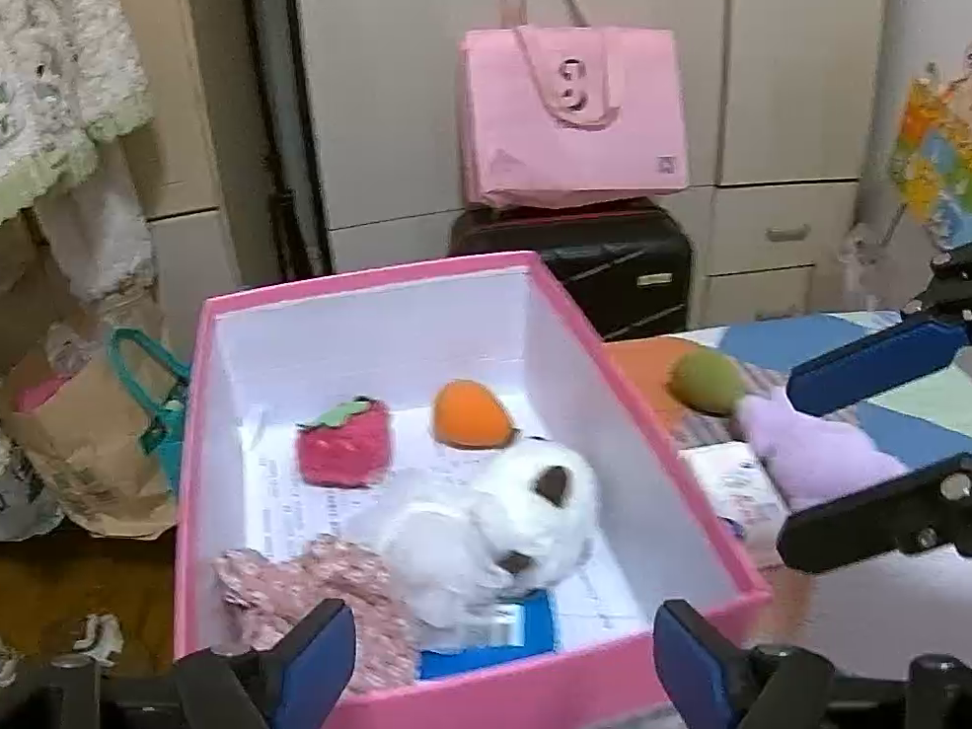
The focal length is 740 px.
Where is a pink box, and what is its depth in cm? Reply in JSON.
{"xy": [282, 351], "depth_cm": 44.1}
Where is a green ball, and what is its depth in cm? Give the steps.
Pixel: (705, 378)
Edge pixels: (693, 410), (724, 355)
Size in pixels = √((724 - 693)² + (410 - 355)²) = 63 px
Physical size ≈ 4.3 cm
Distance = focal length × physical size / size in pixels = 740 × 4.3 / 63 = 50.5 cm
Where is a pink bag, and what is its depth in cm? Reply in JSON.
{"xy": [567, 115], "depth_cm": 96.7}
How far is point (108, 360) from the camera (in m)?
0.96
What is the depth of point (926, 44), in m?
0.99
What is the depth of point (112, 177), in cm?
101.0
